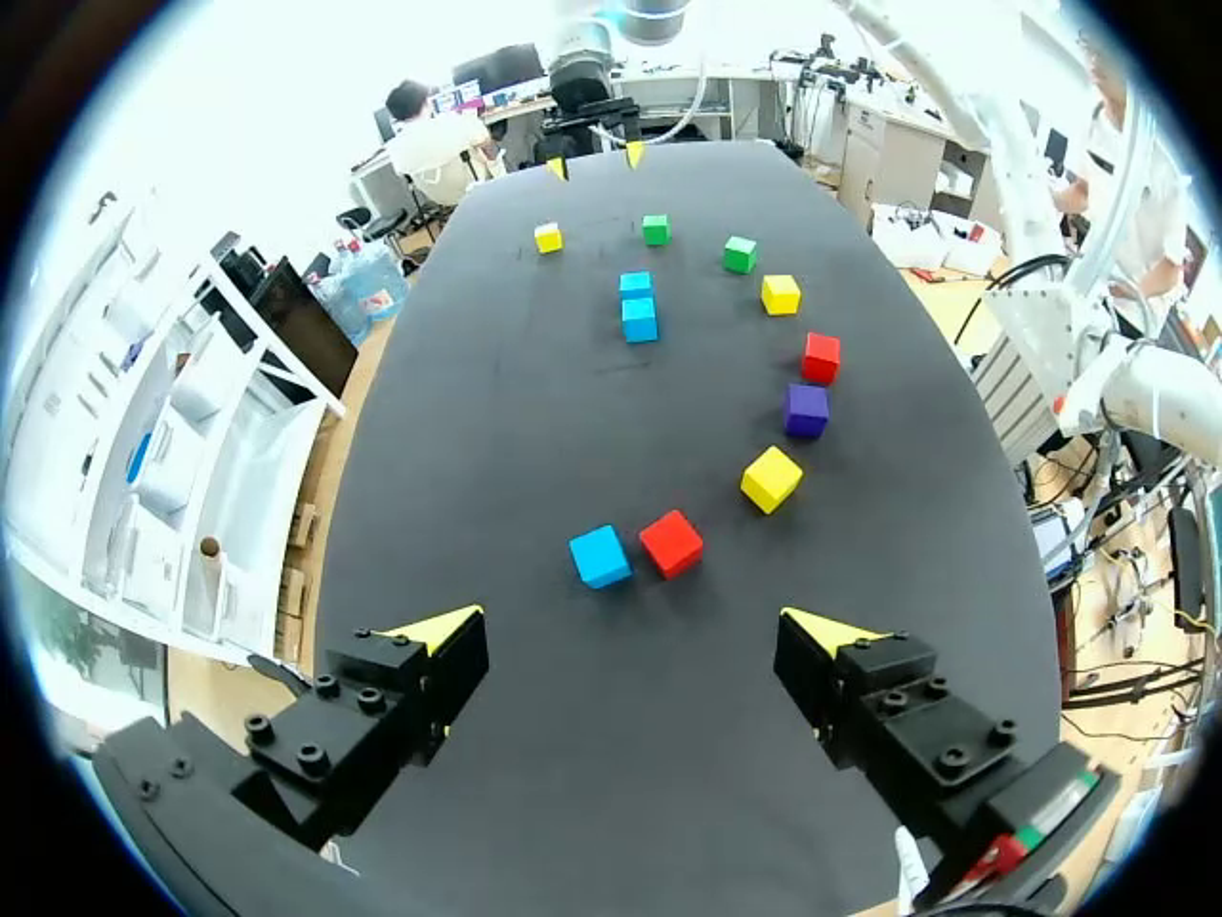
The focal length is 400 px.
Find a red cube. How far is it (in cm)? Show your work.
Position in the image: (673, 539)
Endpoints: (657, 520), (689, 567)
Size in pixels = sqrt((689 - 657)^2 + (567 - 520)^2) = 57 px
Physical size: about 3.8 cm
Depth = focal length * physical size / size in pixels = 400 * 3.8 / 57 = 26.7 cm
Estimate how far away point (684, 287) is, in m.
0.408
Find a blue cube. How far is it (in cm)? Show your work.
Position in the image: (600, 558)
Endpoints: (589, 533), (609, 583)
Size in pixels = sqrt((609 - 589)^2 + (583 - 533)^2) = 54 px
Physical size: about 3.5 cm
Depth = focal length * physical size / size in pixels = 400 * 3.5 / 54 = 25.9 cm
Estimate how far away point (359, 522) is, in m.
0.325
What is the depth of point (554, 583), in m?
0.278
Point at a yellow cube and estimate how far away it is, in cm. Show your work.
Position in the image: (770, 478)
Endpoints: (754, 462), (788, 496)
Size in pixels = sqrt((788 - 754)^2 + (496 - 462)^2) = 48 px
Physical size: about 3.3 cm
Depth = focal length * physical size / size in pixels = 400 * 3.3 / 48 = 27.5 cm
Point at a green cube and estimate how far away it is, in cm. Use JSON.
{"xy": [739, 249], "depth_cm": 38.7}
